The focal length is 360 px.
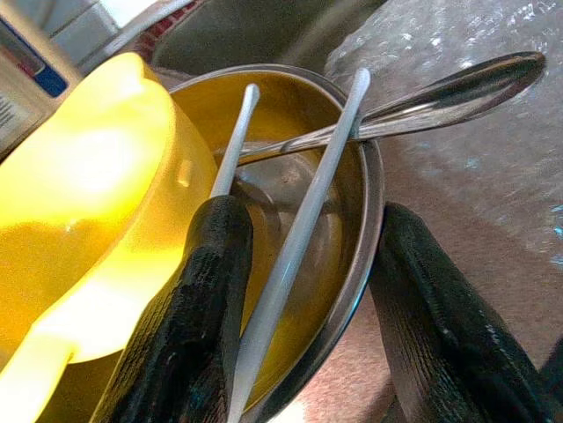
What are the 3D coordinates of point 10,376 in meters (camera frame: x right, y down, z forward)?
(-0.073, 0.044, 0.095)

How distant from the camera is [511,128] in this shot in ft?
0.38

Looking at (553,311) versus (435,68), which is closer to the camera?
(553,311)

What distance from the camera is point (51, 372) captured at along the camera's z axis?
99 mm

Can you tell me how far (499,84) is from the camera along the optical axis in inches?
3.67

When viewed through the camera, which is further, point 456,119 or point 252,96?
point 252,96

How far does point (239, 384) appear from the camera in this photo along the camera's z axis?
0.249 feet

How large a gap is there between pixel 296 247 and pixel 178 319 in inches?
1.57

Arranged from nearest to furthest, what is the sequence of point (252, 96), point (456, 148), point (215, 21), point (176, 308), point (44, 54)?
point (176, 308) → point (456, 148) → point (252, 96) → point (44, 54) → point (215, 21)

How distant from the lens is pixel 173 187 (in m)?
0.12

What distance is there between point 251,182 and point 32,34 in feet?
0.75

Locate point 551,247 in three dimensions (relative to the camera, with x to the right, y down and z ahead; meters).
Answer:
(0.078, 0.010, 0.101)

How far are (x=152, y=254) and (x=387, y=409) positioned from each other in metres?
0.08

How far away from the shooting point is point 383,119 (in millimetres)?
112

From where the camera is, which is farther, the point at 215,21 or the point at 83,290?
the point at 215,21

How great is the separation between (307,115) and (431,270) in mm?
93

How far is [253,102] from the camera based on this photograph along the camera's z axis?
145mm

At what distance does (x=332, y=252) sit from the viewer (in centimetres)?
12.3

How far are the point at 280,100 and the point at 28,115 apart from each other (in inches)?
8.94

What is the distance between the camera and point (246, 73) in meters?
0.16

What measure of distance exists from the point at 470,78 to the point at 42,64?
29.9 cm

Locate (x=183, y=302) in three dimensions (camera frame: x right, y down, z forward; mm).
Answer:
(-18, 16, 63)

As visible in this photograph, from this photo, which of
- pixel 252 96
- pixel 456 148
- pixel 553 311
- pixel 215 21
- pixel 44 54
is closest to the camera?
pixel 553 311
